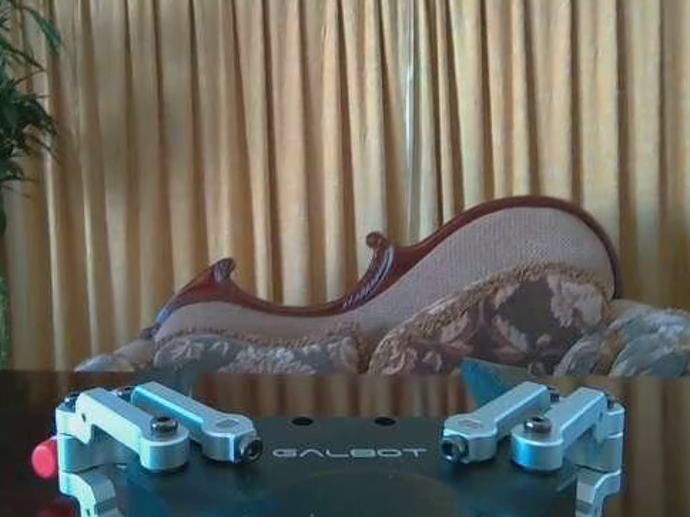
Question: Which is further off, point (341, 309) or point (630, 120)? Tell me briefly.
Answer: Comparing point (630, 120) and point (341, 309), the more distant object is point (630, 120).

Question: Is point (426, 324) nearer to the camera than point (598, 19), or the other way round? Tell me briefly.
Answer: Of the two, point (598, 19) and point (426, 324), the one nearest the camera is point (426, 324).

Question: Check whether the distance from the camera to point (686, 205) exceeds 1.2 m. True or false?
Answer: True

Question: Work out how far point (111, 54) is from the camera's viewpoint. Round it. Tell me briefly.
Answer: The camera is separated from point (111, 54) by 2.6 m.

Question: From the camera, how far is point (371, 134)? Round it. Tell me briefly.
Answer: The estimated depth of point (371, 134) from the camera is 2.5 m.

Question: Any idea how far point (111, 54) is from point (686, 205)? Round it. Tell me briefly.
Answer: Point (111, 54) and point (686, 205) are 2.7 m apart.

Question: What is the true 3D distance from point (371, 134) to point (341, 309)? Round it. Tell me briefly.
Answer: Measured in 3D, the distance from point (371, 134) to point (341, 309) is 0.9 m.

